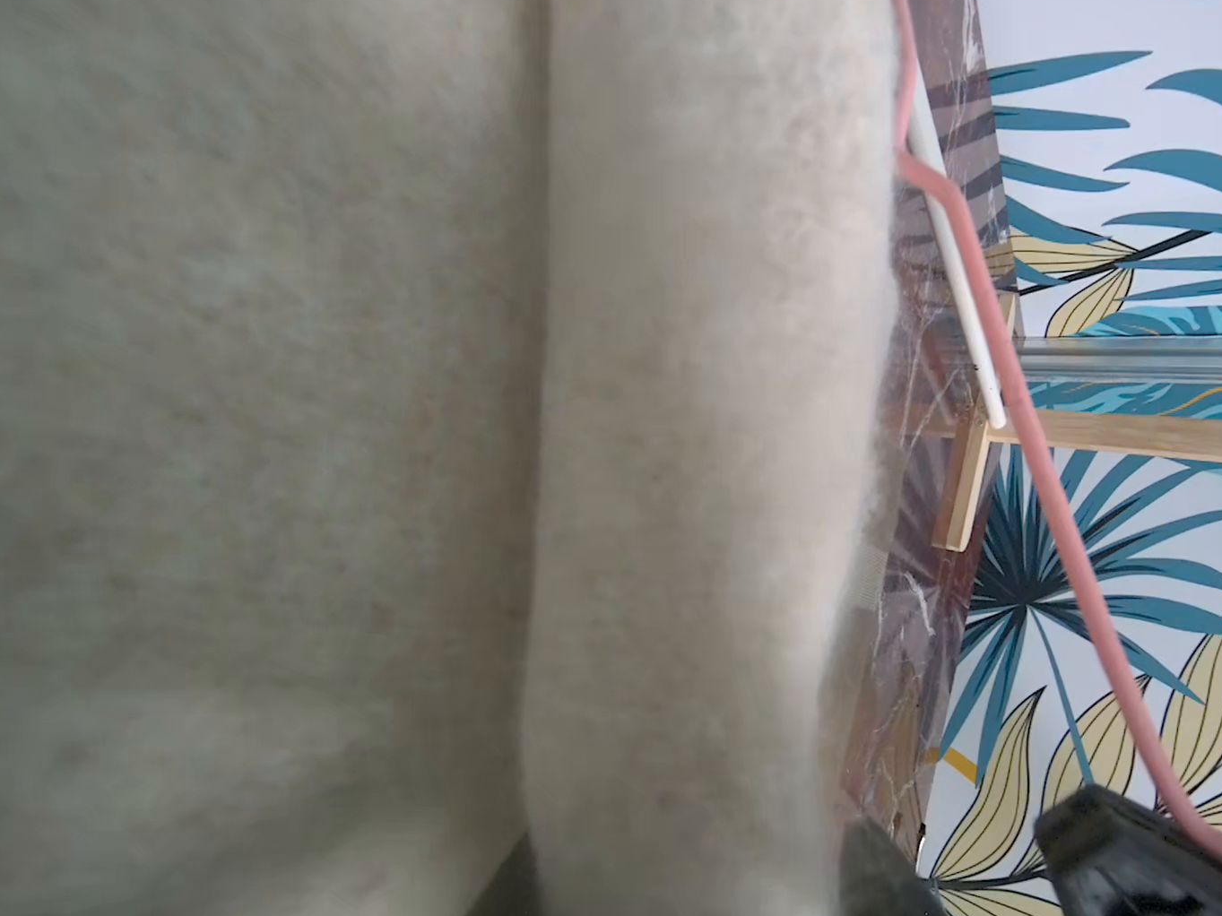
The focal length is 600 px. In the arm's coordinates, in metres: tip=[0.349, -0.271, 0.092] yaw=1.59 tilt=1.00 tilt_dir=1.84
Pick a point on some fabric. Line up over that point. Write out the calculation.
Fabric: pixel (203, 407)
Where the gripper would land: (515, 749)
Gap right in the picture ≈ -0.038 m
Gap up in the picture ≈ 0.066 m
Picture right, in the arm's axes = (cos(yaw), sin(yaw)) = (cos(1.59), sin(1.59)) = (-0.019, 1.000)
Picture up, in the arm's axes = (-sin(yaw), cos(yaw)) = (-1.000, -0.019)
Move = gap right × picture right + gap up × picture up = -0.038 × (-0.019, 1.000) + 0.066 × (-1.000, -0.019) = (-0.065, -0.039) m
Goal = tip + move = (0.349, -0.271) + (-0.065, -0.039) = (0.284, -0.310) m
Length of the move = √((-0.065)² + (-0.039)²) = 0.076 m
Lined up before moving (within 0.02 m)? 0.076 ≥ 0.02, so no
